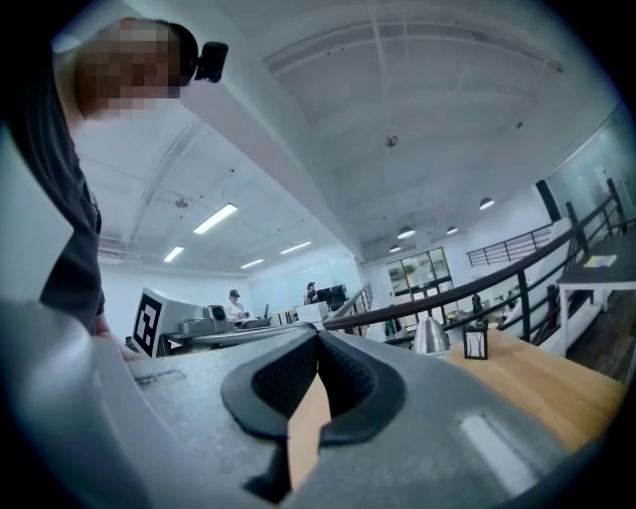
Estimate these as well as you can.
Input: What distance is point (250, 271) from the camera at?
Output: 635.3 centimeters
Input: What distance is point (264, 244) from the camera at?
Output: 601.2 centimeters
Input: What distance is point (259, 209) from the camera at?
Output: 376.7 centimeters
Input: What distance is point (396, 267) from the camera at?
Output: 660.8 centimeters
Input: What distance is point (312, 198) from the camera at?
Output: 149.2 centimeters
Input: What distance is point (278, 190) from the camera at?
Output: 326.6 centimeters
